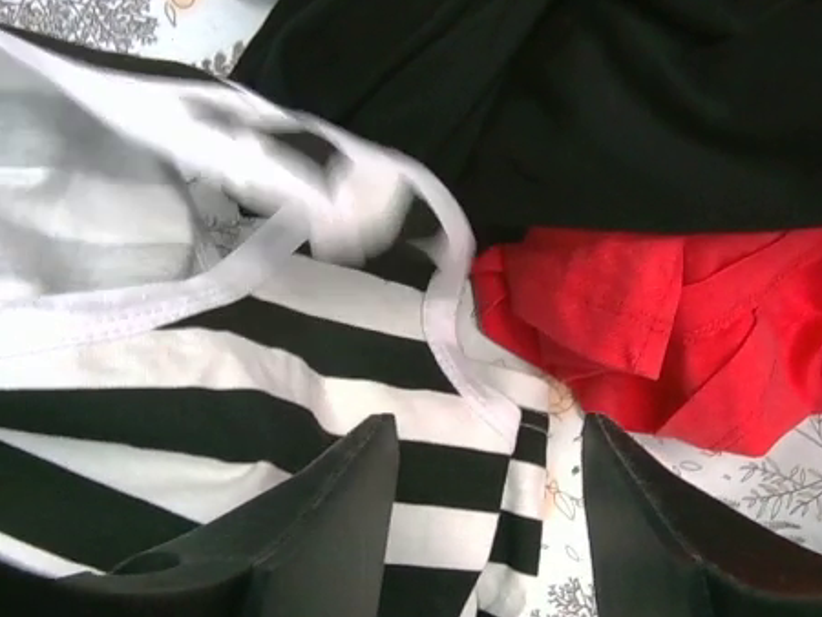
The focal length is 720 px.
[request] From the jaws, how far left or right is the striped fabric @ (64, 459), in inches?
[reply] Just about 4.0 in to the left.
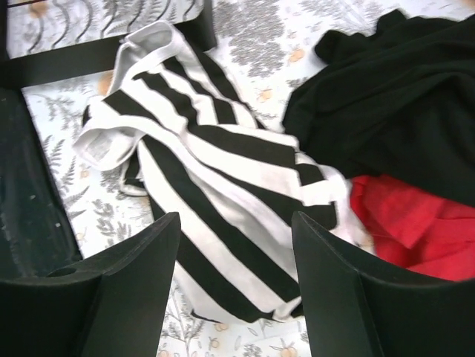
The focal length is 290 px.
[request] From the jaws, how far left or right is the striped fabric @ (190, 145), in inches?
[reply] Just about 1.6 in to the left.
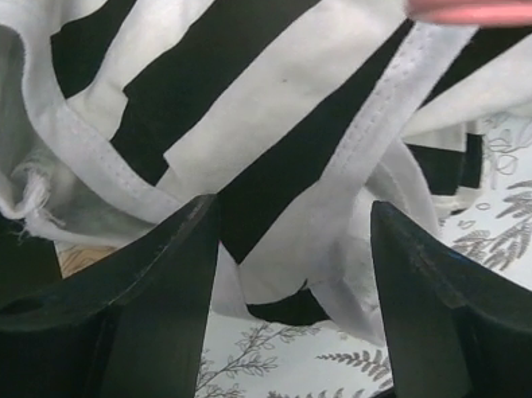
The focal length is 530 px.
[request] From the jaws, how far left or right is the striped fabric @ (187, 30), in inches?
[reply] Just about 1.0 in to the left.
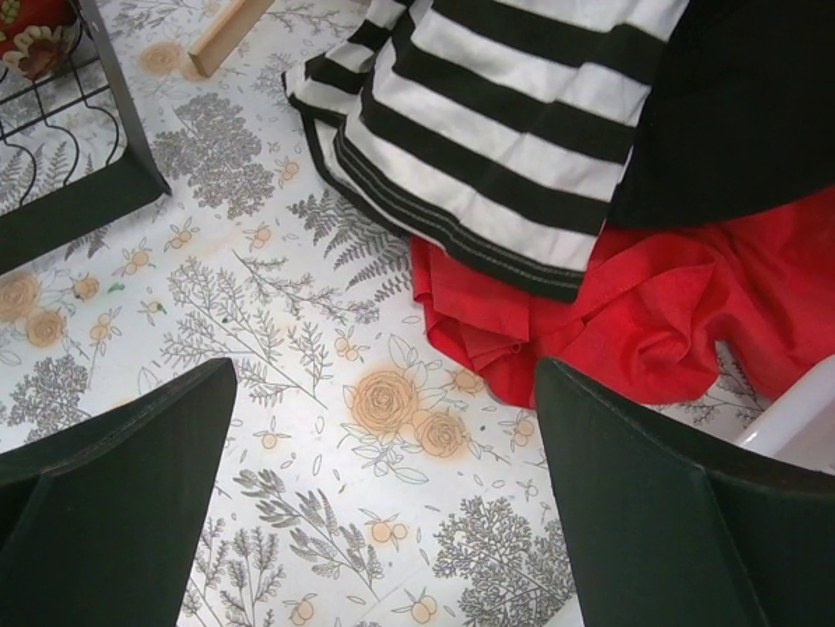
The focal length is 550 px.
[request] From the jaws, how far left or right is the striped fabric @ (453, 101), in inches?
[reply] Just about 1.4 in to the right.
